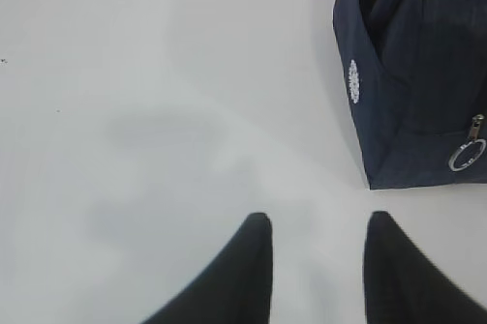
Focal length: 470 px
Is the target, the lunch bag located at column 455, row 30, left or right of where the fingers are?

right

Looking down the gripper's axis, how far ahead of the tips is the lunch bag located at column 455, row 30 in millimetres?

167

To aim straight at the lunch bag located at column 455, row 30, how far up or down in the end effector's frame should the gripper travel in millimetres?

24 up

